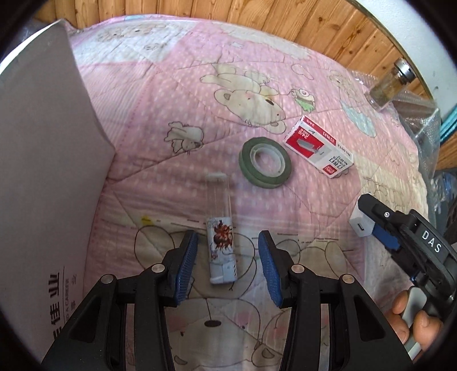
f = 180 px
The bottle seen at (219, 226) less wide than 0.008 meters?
nope
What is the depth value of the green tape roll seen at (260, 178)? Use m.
Close to 0.14 meters.
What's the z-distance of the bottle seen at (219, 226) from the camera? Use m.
Maybe 0.12 meters.
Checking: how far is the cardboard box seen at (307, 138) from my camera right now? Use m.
Looks like 0.15 meters.
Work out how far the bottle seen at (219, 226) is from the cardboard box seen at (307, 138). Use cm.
I get 11 centimeters.
